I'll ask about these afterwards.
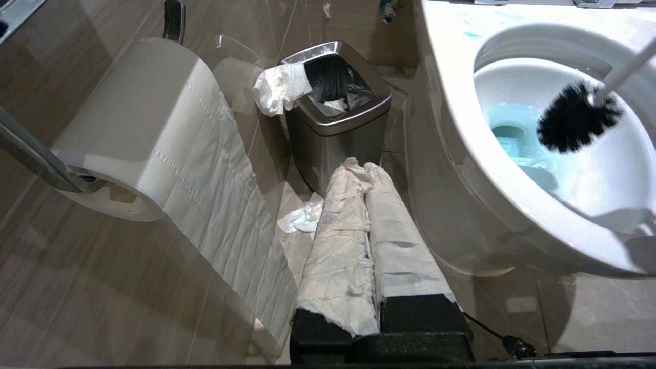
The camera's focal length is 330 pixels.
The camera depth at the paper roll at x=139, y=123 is 203 millimeters.
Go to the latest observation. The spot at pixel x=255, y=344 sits 716 millimeters from the camera.
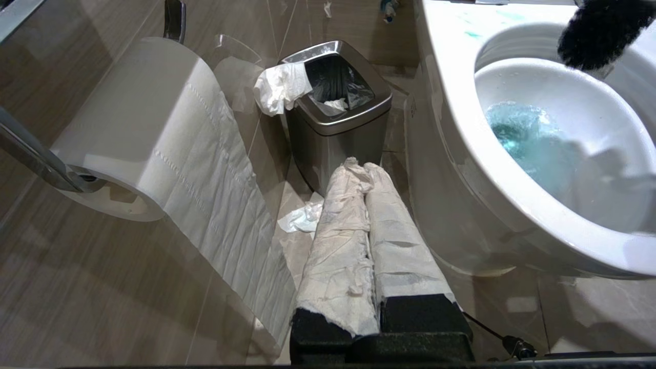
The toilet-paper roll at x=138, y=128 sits 202 millimeters from the camera.
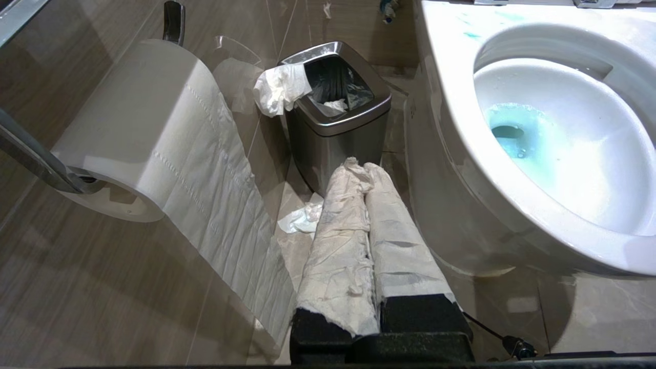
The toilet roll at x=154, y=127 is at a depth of 208 millimeters.
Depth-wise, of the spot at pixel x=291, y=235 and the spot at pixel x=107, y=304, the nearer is the spot at pixel x=107, y=304.
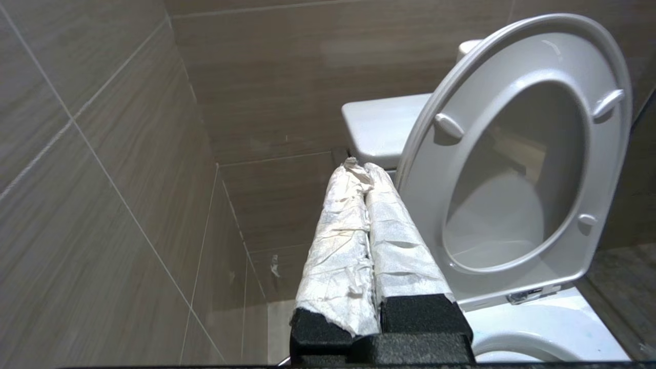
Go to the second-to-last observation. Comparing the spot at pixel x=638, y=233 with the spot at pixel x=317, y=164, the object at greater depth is the spot at pixel x=317, y=164.
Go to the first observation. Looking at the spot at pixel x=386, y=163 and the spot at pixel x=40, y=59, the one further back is the spot at pixel x=386, y=163.
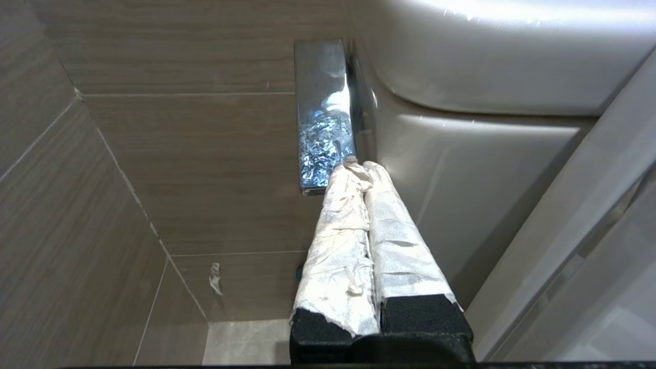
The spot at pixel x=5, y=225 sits 278 millimeters from the camera.
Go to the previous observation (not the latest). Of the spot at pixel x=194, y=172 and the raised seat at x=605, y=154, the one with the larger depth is the spot at pixel x=194, y=172.
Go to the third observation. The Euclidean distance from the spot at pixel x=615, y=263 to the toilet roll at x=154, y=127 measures 452 millimeters.
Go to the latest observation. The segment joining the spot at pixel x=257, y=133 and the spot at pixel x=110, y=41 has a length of 179 millimeters.
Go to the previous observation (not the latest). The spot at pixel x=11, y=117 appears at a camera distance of 219 millimeters.
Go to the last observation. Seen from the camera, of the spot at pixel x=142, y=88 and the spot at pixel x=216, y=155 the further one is the spot at pixel x=216, y=155.
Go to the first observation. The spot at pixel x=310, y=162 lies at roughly 769 millimeters from the camera.
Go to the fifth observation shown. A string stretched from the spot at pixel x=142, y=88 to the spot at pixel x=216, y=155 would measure 118 millimeters.
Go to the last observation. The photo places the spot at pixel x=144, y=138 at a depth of 417 millimeters.
